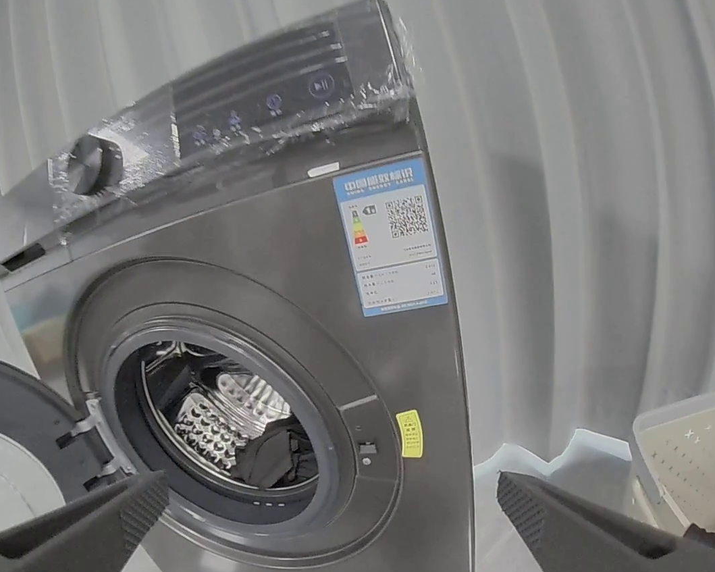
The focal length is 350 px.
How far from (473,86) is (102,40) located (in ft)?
3.036

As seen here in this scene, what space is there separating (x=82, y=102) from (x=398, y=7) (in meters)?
0.800

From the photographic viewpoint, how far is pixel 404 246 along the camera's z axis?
0.261 meters

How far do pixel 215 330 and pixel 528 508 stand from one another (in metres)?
0.301

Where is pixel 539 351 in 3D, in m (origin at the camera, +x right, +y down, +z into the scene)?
(0.391, 0.136, 0.704)

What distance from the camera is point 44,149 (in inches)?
28.19

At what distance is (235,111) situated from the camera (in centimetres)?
24.5

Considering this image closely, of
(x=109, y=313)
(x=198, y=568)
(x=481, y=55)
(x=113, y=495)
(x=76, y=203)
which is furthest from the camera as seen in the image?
(x=481, y=55)

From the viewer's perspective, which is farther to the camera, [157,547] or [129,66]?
[129,66]

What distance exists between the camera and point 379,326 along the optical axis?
0.929ft

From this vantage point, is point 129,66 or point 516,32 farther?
point 129,66

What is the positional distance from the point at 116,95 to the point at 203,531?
3.327 ft

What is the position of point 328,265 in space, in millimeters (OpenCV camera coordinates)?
(-22, -16, 274)

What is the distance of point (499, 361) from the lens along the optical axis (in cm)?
75.6

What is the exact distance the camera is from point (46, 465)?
1.040ft

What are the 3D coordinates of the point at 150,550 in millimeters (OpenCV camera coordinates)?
(-383, 502, 490)

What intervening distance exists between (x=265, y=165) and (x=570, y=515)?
26.8 cm

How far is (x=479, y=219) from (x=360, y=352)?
0.483m

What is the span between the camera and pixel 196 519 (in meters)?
0.430

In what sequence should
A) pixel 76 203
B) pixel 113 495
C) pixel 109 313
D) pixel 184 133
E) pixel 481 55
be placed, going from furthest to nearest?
pixel 481 55 → pixel 109 313 → pixel 76 203 → pixel 184 133 → pixel 113 495

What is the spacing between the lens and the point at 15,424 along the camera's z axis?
11.61 inches

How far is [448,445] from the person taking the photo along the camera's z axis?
1.004ft

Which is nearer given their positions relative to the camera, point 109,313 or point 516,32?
point 109,313
